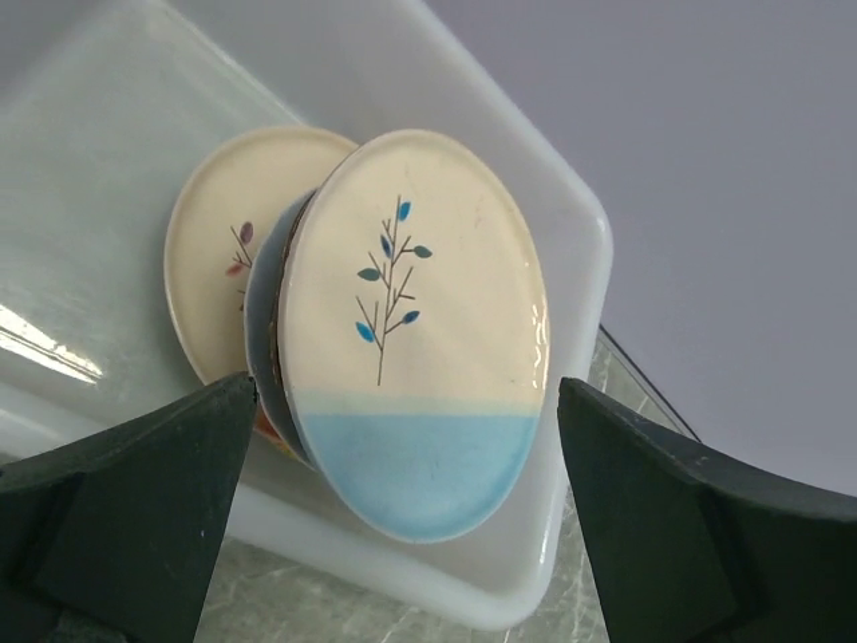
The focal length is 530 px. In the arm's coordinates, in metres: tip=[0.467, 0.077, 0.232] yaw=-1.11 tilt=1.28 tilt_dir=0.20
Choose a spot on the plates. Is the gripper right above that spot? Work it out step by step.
Plates: at (415, 335)
Where the gripper would land: (283, 412)
Error right in the image ≈ 0.067 m
Error up in the image ≈ 0.045 m
Image right, in the arm's axes = (cos(yaw), sin(yaw)) = (cos(-1.11), sin(-1.11)) = (0.445, -0.896)
Image up, in the arm's axes = (-sin(yaw), cos(yaw)) = (0.896, 0.445)
Move = error right × image right + error up × image up = 0.067 × (0.445, -0.896) + 0.045 × (0.896, 0.445) = (0.070, -0.040) m
New position = tip + move = (0.467, 0.077) + (0.070, -0.040) = (0.537, 0.037) m
Length of the move = √(0.070² + (-0.040)²) = 0.081 m
Lined up (within 0.02 m)? 0.081 ≥ 0.02, so no
